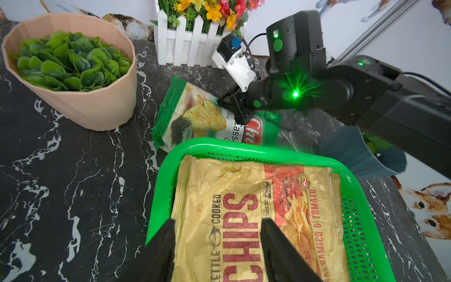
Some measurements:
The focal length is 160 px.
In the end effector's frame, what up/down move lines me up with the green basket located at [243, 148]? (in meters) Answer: 0.041 meters down
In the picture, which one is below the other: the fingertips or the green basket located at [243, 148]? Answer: the fingertips
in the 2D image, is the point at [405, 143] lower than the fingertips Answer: no
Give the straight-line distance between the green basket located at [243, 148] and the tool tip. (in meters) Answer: 0.168 meters
